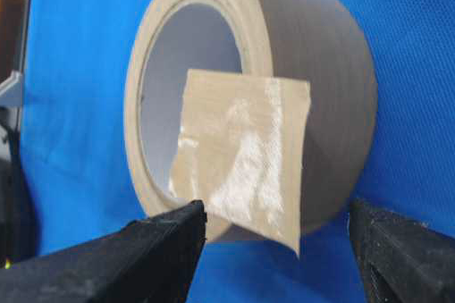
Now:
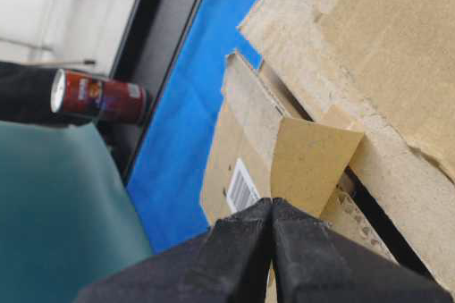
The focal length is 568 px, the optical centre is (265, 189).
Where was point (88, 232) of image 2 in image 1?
out of view
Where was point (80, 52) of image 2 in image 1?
out of view
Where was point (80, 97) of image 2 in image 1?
out of view
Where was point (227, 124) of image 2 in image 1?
out of view
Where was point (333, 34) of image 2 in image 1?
out of view
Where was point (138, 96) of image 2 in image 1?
out of view
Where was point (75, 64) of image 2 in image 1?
out of view
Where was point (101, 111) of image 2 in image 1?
out of view
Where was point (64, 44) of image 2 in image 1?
out of view
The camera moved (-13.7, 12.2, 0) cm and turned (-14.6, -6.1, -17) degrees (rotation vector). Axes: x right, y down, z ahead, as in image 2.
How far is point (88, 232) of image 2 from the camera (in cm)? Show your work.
In image 1: out of view, so can't triangulate
Estimated depth: about 62.2 cm
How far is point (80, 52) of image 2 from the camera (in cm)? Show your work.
In image 1: out of view, so can't triangulate
Estimated depth: about 334.6 cm
